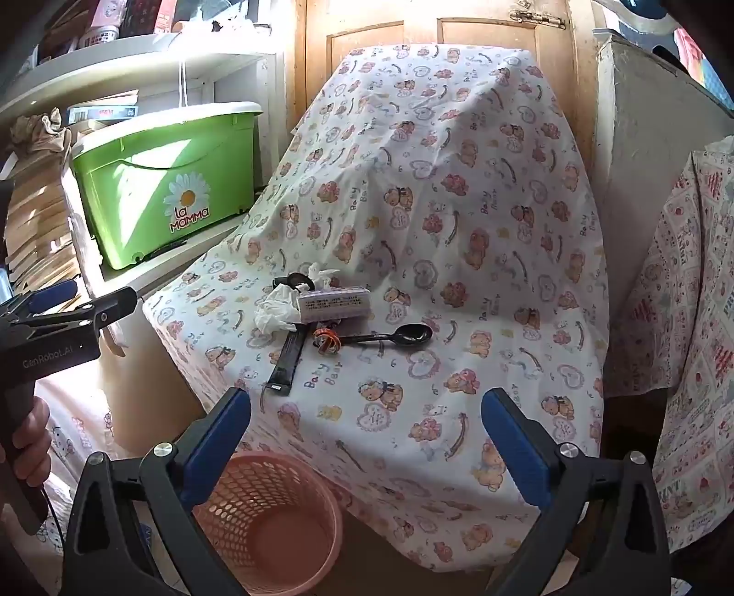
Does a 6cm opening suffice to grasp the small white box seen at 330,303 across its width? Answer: Yes
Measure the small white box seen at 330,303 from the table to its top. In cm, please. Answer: 4.2cm
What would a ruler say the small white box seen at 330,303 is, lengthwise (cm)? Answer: 7.1cm
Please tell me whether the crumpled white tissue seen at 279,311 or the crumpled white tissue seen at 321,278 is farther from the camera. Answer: The crumpled white tissue seen at 321,278
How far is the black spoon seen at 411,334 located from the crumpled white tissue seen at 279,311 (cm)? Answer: 14.3cm
